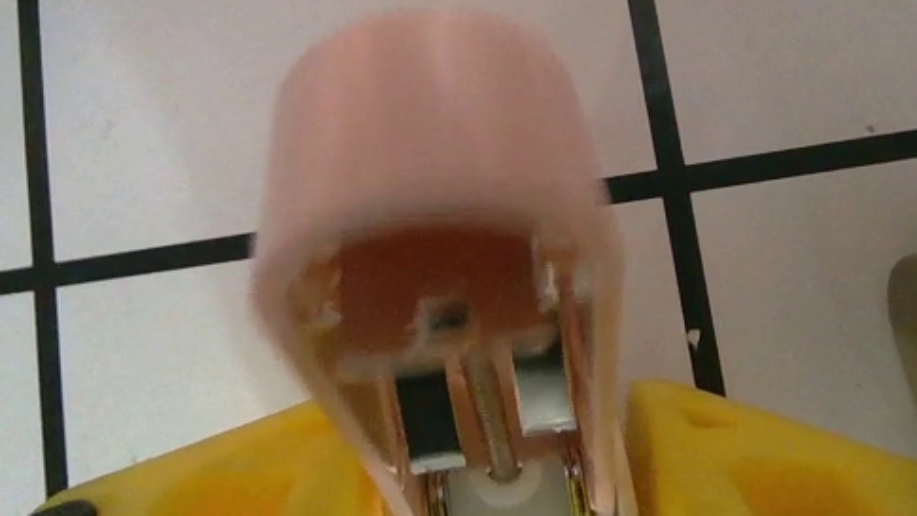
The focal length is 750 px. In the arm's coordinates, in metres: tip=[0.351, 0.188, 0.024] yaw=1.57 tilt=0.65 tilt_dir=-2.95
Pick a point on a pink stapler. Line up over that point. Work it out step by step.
Pink stapler: at (433, 199)
Going straight down, the gripper lands at: (507, 425)
Offset right in the picture ≈ 0.001 m
Offset up in the picture ≈ 0.024 m
Picture right, in the arm's axes = (cos(yaw), sin(yaw)) = (cos(1.57), sin(1.57)) = (0.001, 1.000)
Picture up, in the arm's axes = (-sin(yaw), cos(yaw)) = (-1.000, 0.001)
Move = offset right · picture right + offset up · picture up = 0.001 · (0.001, 1.000) + 0.024 · (-1.000, 0.001) = (-0.024, 0.001) m
Target = tip + move = (0.351, 0.188) + (-0.024, 0.001) = (0.327, 0.189) m
Length of the move = √((-0.024)² + 0.001²) = 0.024 m
Already lined up (within 0.02 m)? 0.024 ≥ 0.02, so no
